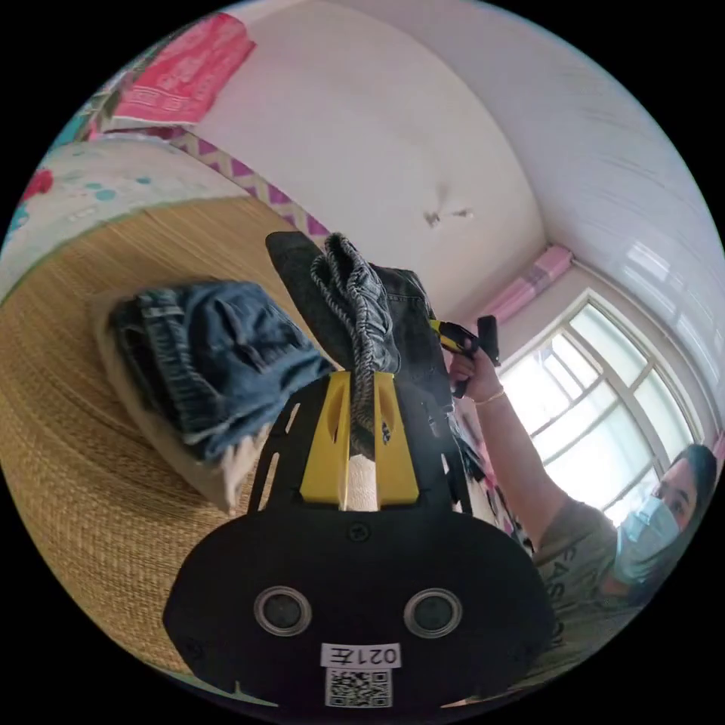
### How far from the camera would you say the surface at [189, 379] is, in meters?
It's roughly 0.215 meters from the lens.

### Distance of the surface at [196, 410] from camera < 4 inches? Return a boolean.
false

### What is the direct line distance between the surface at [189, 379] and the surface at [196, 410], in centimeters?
Best guess: 4.0 centimeters.

